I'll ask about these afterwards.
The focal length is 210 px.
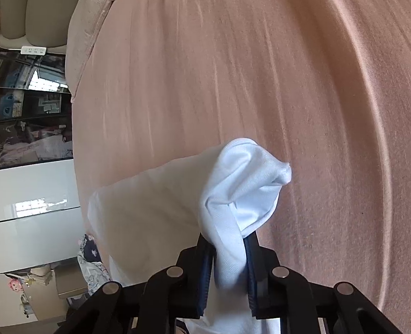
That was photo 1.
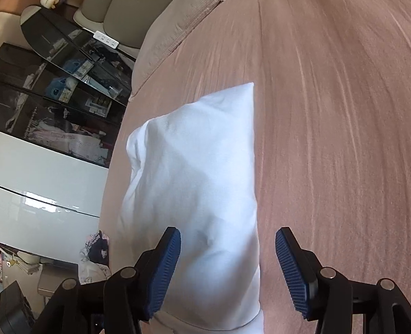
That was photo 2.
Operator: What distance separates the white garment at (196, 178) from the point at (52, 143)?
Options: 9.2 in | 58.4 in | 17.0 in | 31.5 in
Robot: 58.4 in
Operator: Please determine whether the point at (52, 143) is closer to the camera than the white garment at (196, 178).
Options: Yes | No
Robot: No
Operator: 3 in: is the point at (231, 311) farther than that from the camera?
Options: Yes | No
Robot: Yes
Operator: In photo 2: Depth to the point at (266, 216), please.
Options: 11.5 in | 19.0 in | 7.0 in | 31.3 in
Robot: 7.0 in
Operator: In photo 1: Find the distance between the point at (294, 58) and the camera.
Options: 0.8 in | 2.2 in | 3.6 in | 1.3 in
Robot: 3.6 in
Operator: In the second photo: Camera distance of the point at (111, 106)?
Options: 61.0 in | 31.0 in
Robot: 61.0 in
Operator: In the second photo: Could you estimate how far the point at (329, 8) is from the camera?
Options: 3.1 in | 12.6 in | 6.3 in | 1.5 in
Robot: 6.3 in
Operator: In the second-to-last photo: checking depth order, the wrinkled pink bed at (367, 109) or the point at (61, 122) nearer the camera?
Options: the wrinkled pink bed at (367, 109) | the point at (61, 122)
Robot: the wrinkled pink bed at (367, 109)
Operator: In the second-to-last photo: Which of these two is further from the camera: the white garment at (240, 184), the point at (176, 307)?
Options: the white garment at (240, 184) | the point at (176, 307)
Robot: the white garment at (240, 184)
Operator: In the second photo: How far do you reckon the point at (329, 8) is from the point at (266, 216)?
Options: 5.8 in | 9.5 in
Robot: 9.5 in
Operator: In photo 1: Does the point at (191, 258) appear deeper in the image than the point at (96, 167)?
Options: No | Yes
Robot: No
